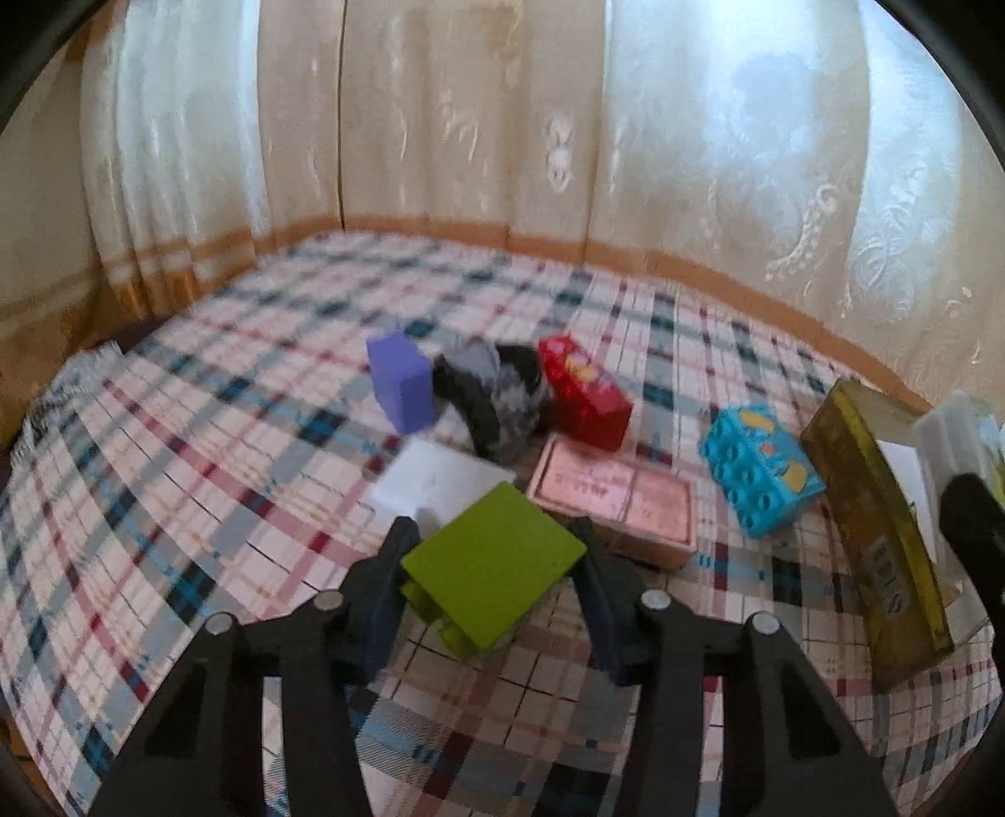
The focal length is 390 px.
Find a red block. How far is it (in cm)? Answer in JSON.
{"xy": [585, 390], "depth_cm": 17.1}
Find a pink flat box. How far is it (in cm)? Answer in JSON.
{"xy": [616, 497], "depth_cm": 14.9}
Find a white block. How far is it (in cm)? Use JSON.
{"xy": [434, 484], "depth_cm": 14.4}
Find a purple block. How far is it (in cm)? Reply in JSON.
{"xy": [399, 390], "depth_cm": 16.8}
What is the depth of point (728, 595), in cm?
13.3
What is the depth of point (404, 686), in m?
0.11
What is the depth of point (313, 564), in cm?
13.6
